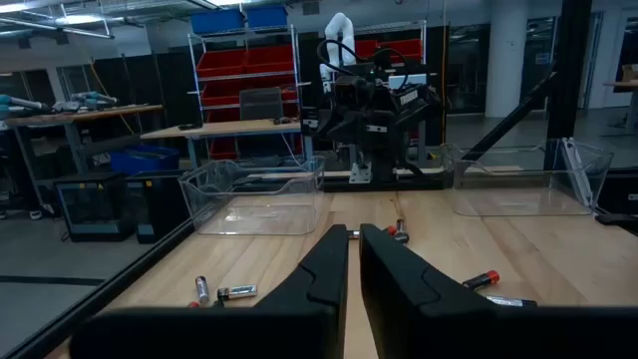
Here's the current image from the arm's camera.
<question>If the camera photo were rotated 180 degrees, which side of the small grey battery seen at (200, 280) would the red-tipped battery seen at (488, 278) appear on: left or right?</question>
<answer>Left</answer>
<question>The red-tipped battery seen at (488, 278) should sit in the middle of the final image. Trimming is not allowed, only adding canvas: which side, right or left?</question>
<answer>Right</answer>
